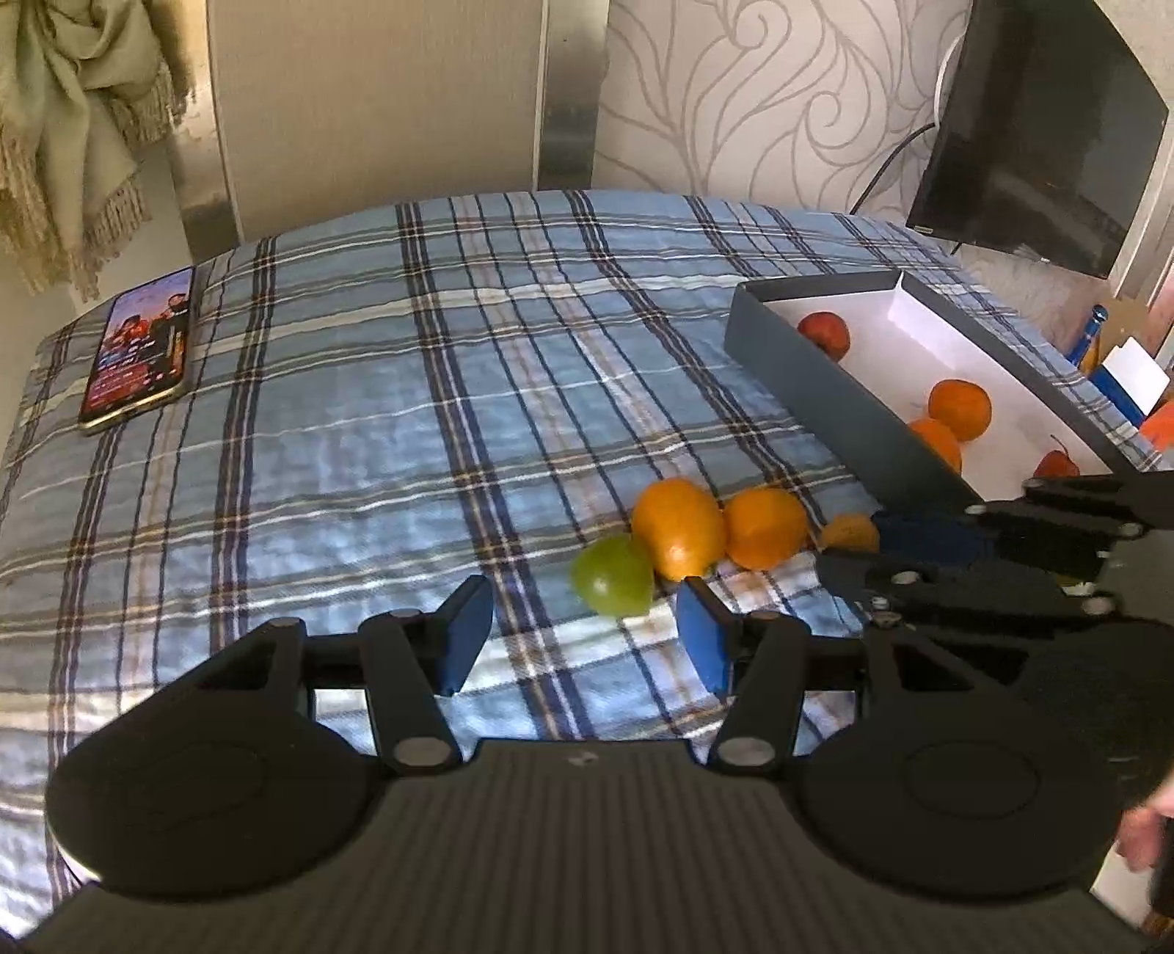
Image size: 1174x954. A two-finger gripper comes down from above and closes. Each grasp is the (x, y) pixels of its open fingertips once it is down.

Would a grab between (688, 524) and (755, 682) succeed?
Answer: No

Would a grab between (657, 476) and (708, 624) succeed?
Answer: Yes

